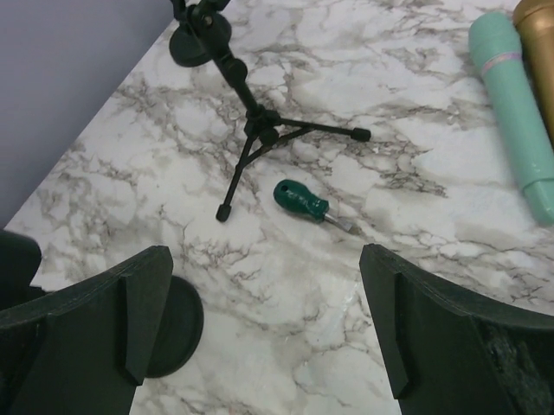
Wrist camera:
A crop window starts centred on the image; to move it farther from the mint-green microphone, should it slide right or left? left
If this photo were flipped top to bottom, which half would the mint-green microphone appear in, left or right? right
